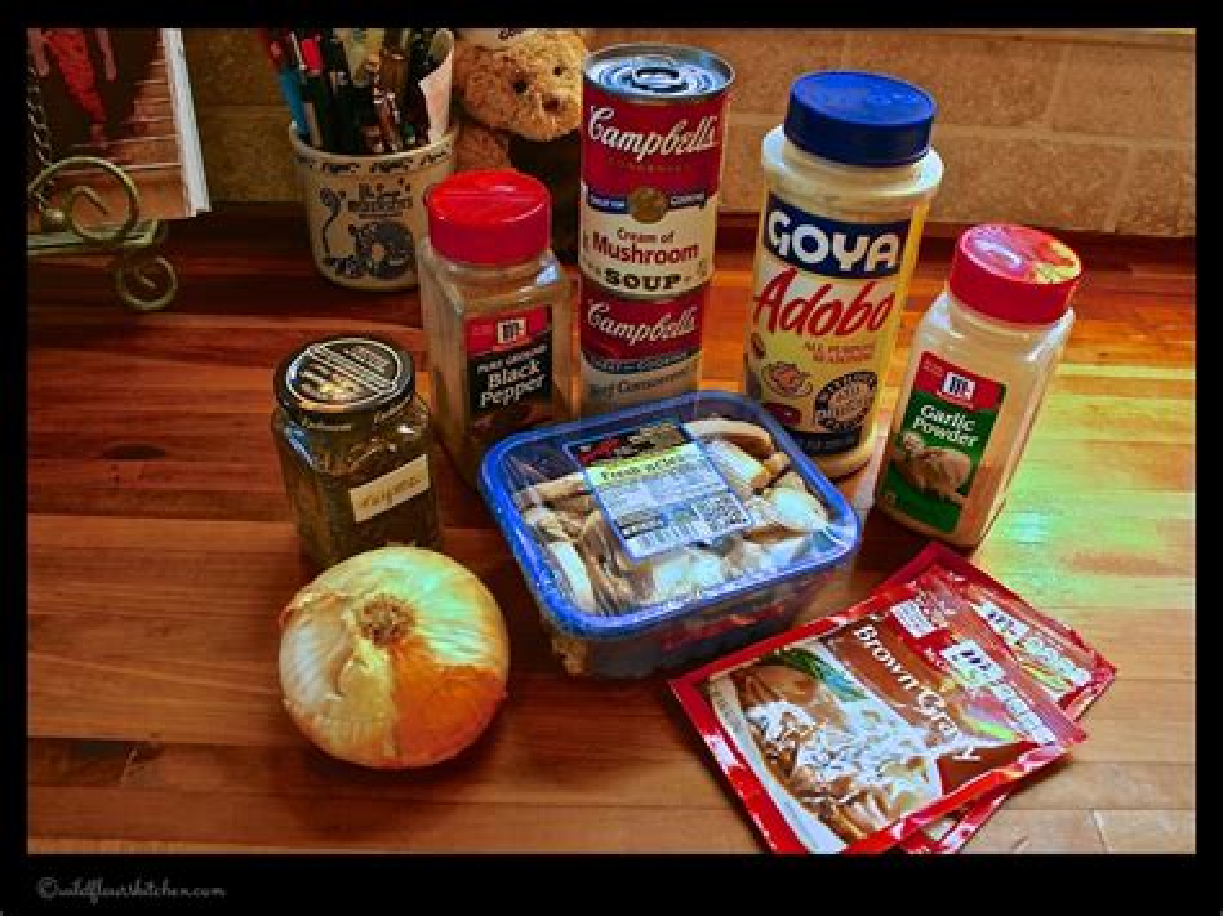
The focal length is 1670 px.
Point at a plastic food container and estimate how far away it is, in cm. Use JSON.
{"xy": [666, 530], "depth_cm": 67.2}
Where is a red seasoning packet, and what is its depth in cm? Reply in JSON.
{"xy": [873, 721], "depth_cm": 65.4}
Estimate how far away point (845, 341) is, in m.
0.727
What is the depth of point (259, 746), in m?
0.649
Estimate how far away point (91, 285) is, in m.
0.886
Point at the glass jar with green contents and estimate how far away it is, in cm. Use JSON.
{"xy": [354, 447], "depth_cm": 67.0}
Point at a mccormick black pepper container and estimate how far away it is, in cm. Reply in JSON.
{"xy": [494, 310], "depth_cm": 71.1}
